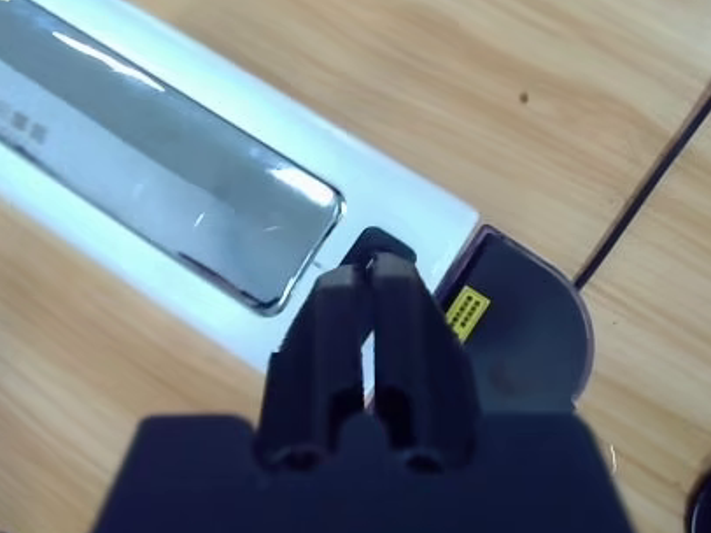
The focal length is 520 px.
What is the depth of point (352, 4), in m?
0.405
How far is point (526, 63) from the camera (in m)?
0.388
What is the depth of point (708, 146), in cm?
37.0
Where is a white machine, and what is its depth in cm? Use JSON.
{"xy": [165, 162], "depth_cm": 17.8}
